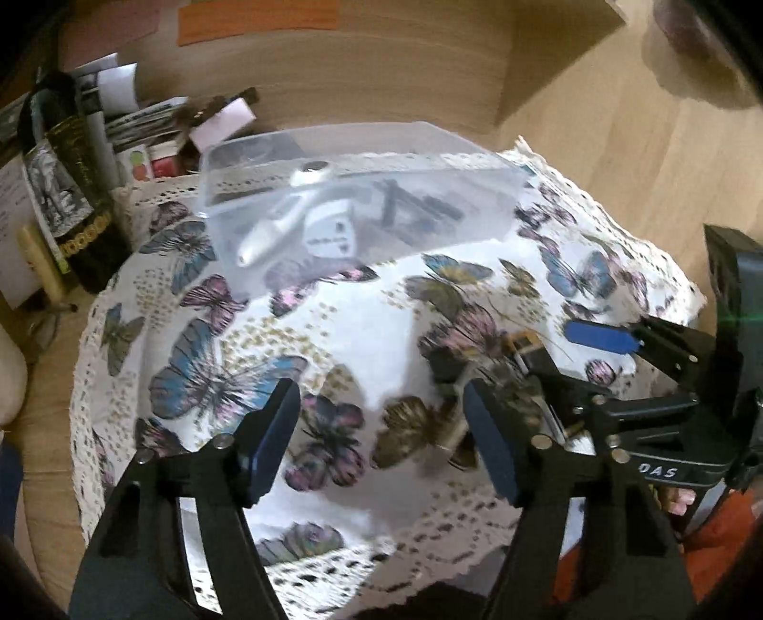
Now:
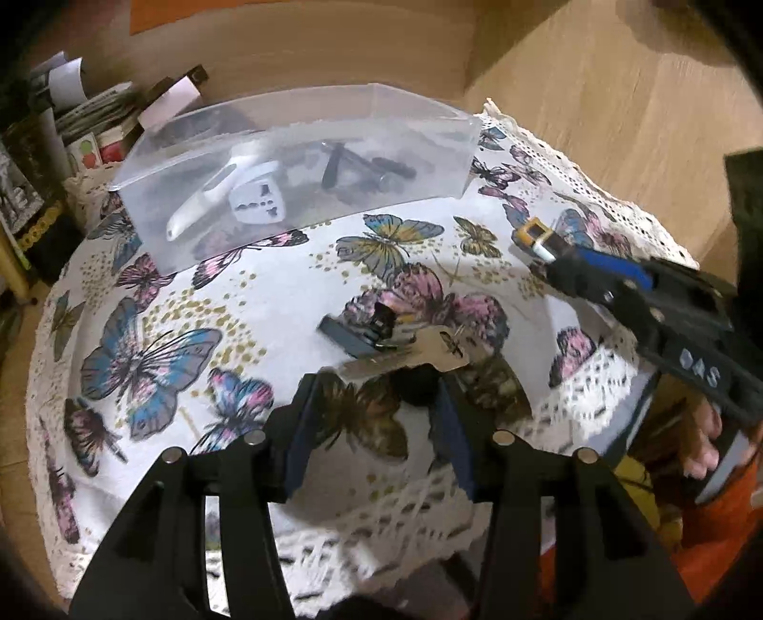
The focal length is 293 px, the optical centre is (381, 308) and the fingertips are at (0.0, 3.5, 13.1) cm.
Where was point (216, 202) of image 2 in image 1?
[284, 233]
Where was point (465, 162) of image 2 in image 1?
[506, 207]
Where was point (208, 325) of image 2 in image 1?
[293, 352]
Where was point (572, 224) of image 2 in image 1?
[597, 266]
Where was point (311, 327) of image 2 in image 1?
[391, 359]
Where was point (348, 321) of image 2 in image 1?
[423, 354]
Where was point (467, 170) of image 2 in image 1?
[508, 214]
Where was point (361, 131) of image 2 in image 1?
[412, 171]
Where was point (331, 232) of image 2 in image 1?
[396, 270]
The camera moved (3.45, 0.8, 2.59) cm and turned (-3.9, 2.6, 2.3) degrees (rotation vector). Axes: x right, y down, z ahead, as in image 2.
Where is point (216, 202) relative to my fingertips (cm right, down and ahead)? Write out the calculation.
Same point in image 1: (284, 233)
Lens distortion: too large to triangulate
Estimated depth ~ 14.1 cm
Right of the camera ~ -9.5 cm
Down from the camera ~ -6.0 cm
Offset = (right, down, depth) - fingertips = (-9.5, -6.0, 14.1) - (0.0, 3.5, 13.1) = (-9.5, -9.5, 1.0) cm
If I closed now, would that point be between the fingertips? no
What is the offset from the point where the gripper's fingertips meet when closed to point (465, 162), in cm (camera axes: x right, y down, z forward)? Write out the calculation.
Same point in image 1: (506, 207)
Lens distortion: too large to triangulate
Estimated depth ~ 21.8 cm
Right of the camera ~ 7.0 cm
Down from the camera ~ -12.2 cm
Offset = (right, down, depth) - fingertips = (7.0, -12.2, 21.8) - (0.0, 3.5, 13.1) = (7.0, -15.7, 8.7) cm
If I closed now, would that point be between the fingertips? no
